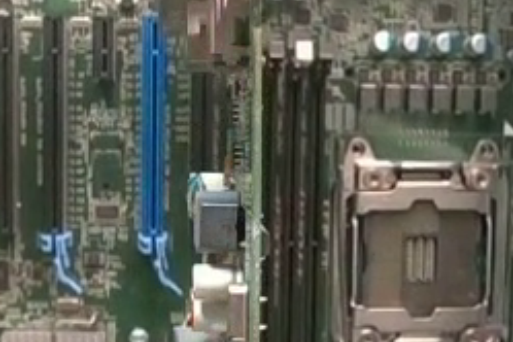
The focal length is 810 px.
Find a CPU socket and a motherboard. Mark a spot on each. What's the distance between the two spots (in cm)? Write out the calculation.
CPU socket: pixel (421, 225), depth ≈ 34.8 cm
Motherboard: pixel (357, 178), depth ≈ 34.5 cm
Offset in the image plane ≈ 3.5 cm
Depth offset = 34.8 - 34.5 = 0.3 cm
Total distance = √(offset in the image plane² + depth offset²) = √(3.5² + 0.3²) = 3.5 cm
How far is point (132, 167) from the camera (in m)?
0.345
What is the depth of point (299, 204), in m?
0.345
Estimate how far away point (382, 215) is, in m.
0.347
